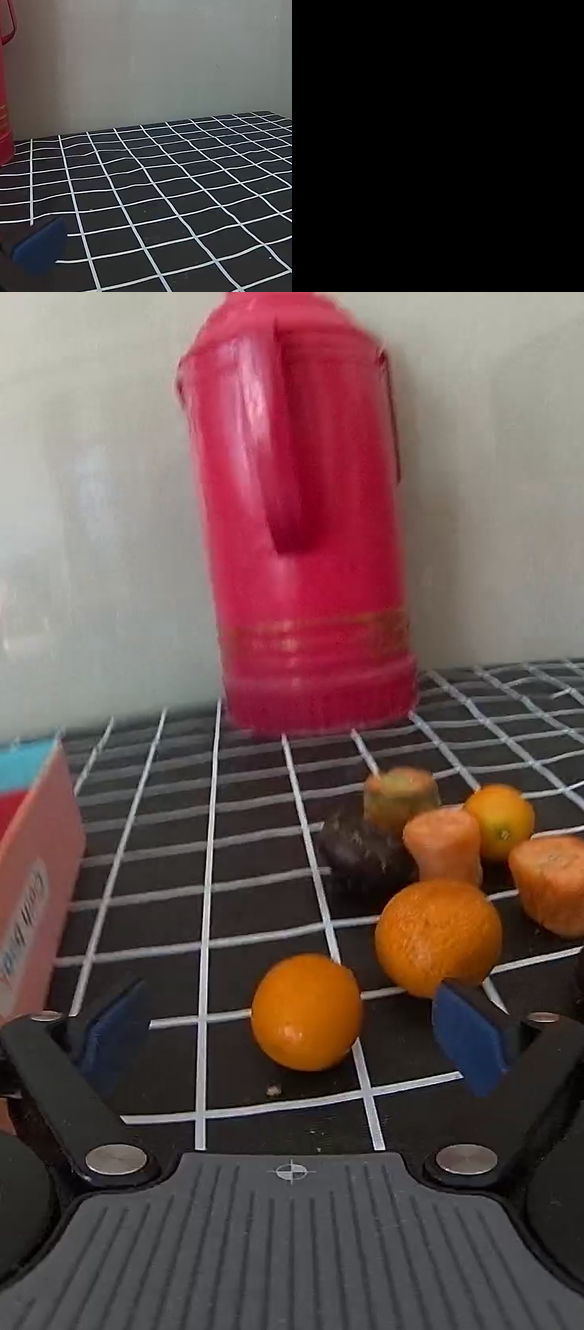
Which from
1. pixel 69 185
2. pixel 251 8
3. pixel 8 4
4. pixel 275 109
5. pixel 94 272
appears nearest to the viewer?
pixel 94 272

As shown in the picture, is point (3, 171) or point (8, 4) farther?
point (8, 4)

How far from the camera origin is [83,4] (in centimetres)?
53.0

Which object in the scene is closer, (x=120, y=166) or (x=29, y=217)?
(x=29, y=217)

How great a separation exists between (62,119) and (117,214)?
0.288 m

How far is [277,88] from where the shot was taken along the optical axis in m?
0.688

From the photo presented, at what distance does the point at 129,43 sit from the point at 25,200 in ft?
1.084

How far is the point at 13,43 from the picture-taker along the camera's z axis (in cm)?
51.4

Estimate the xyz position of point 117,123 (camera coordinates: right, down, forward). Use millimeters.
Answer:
(-49, -39, 604)

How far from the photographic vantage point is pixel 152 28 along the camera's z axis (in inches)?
22.69

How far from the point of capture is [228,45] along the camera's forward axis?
2.059 ft

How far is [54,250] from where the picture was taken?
11.9 centimetres

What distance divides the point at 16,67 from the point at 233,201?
0.391 meters

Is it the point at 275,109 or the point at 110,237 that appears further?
the point at 275,109

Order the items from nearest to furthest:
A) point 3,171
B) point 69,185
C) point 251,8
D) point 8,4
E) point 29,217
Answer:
point 29,217
point 69,185
point 3,171
point 8,4
point 251,8

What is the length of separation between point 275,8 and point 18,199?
1.924 feet

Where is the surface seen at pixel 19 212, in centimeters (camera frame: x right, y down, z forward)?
(-12.6, 6.6, 33.2)

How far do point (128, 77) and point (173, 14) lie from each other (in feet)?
0.440

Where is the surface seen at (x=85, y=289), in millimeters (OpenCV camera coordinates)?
(-43, 100, 230)

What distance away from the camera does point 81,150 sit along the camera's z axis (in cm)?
49.2

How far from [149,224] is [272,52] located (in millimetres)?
502

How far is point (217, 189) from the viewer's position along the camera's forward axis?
37.1 centimetres

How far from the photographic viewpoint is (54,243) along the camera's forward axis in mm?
119
